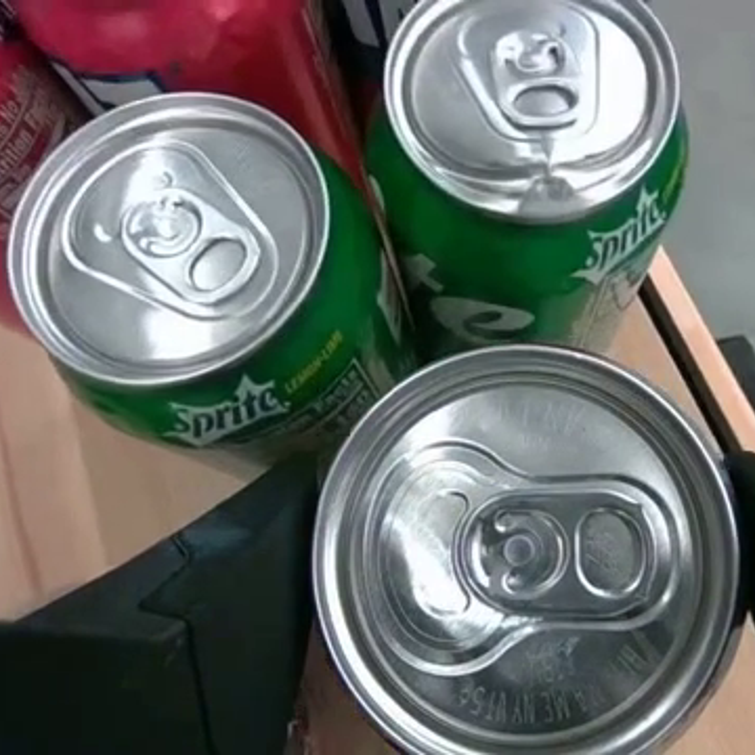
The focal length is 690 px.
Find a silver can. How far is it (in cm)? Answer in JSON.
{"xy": [529, 552], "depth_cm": 8.8}
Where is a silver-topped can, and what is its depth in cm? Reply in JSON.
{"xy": [202, 282], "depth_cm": 11.1}
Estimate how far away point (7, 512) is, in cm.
36.6
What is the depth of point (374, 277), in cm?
12.6
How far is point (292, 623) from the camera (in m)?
0.088
